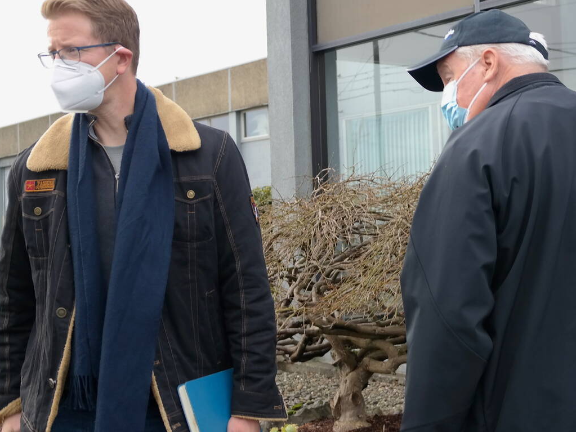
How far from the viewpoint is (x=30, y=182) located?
2.43 m

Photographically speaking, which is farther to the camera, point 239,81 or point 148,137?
point 239,81

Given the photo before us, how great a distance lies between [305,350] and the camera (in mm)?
5762

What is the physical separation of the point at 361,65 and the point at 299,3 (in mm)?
1000

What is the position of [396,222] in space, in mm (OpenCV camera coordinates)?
(578, 35, 4612)

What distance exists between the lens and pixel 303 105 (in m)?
9.08

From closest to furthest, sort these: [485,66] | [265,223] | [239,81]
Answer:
1. [485,66]
2. [265,223]
3. [239,81]

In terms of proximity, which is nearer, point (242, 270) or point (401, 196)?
point (242, 270)

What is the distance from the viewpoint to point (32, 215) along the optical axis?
7.89ft

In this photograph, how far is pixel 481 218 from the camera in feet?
5.71

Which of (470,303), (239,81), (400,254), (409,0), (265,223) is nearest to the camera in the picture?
(470,303)

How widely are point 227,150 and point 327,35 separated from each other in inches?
269

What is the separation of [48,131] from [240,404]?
39.5 inches

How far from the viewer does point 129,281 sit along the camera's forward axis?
2220 millimetres

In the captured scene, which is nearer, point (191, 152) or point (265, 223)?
point (191, 152)

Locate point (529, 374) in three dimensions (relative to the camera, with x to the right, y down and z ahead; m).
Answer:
(0.49, 0.32, 1.76)

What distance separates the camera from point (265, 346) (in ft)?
7.72

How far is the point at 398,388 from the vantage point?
763 centimetres

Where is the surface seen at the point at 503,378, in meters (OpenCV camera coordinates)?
(0.45, 0.34, 1.79)

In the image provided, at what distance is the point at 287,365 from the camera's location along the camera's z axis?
860 centimetres

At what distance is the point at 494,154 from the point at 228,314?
931mm

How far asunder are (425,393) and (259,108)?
55.6 ft

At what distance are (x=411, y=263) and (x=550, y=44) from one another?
19.1ft
